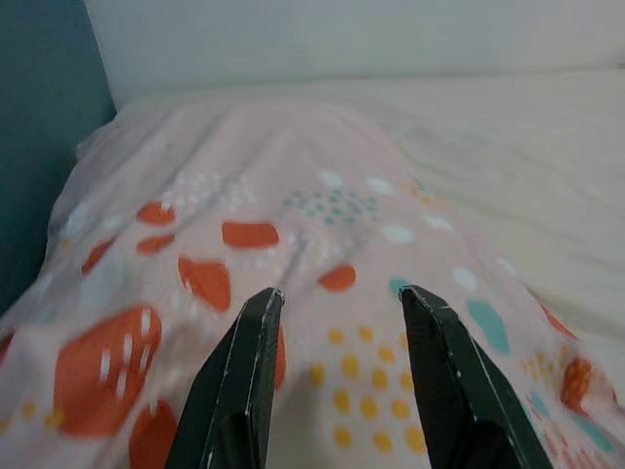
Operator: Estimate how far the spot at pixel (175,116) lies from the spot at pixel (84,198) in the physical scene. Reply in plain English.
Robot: Approximately 14.4 cm.
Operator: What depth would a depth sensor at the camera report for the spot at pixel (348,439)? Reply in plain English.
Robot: 14.4 cm, roughly.
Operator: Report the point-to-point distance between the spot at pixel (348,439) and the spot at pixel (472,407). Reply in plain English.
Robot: Around 8.8 cm, point to point.
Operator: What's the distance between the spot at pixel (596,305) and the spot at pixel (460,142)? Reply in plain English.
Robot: About 34.2 cm.
